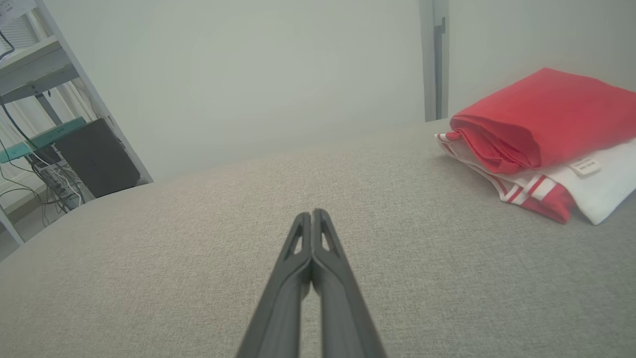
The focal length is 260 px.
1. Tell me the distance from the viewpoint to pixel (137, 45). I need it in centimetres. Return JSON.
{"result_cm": 72.6}
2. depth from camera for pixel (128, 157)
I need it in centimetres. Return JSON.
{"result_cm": 181.4}
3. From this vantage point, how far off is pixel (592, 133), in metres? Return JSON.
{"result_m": 0.245}
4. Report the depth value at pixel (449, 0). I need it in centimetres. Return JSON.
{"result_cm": 64.6}
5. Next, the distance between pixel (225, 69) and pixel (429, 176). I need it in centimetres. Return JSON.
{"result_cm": 66.1}
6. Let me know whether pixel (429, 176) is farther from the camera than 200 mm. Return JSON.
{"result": true}
